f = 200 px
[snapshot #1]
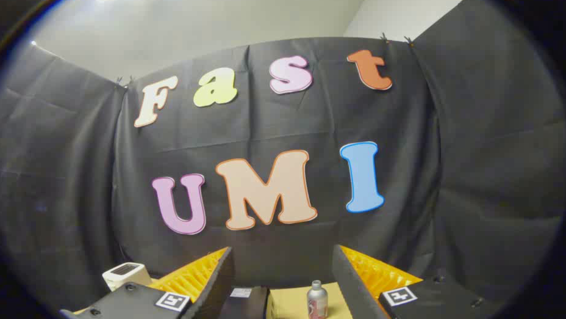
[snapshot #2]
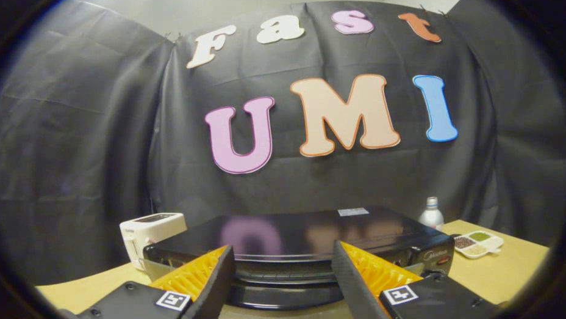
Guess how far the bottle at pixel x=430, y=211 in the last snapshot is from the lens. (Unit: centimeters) 33.6 cm
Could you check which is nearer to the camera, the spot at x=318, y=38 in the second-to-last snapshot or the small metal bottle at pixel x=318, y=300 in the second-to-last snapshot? The small metal bottle at pixel x=318, y=300 in the second-to-last snapshot
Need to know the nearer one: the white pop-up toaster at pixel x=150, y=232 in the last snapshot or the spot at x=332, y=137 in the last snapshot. The white pop-up toaster at pixel x=150, y=232 in the last snapshot
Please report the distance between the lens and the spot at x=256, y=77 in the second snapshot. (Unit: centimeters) 74.4 cm
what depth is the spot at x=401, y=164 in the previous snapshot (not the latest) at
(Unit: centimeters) 70.6 cm
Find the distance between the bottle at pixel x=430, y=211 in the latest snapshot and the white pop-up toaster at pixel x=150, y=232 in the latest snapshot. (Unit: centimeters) 65.3 cm
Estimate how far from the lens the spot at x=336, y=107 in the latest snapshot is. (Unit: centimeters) 64.6 cm
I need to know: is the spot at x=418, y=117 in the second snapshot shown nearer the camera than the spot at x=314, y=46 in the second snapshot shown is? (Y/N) Y
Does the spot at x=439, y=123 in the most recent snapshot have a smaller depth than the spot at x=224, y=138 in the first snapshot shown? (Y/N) Y
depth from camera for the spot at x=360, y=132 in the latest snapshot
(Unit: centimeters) 62.6 cm
